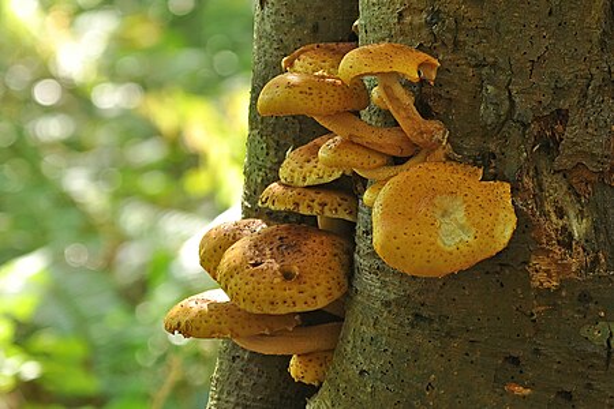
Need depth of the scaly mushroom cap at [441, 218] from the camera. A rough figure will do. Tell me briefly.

Its depth is about 71 centimetres.

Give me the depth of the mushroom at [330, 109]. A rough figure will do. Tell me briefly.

76 centimetres.

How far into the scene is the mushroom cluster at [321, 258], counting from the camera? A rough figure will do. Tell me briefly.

Close to 79 centimetres.

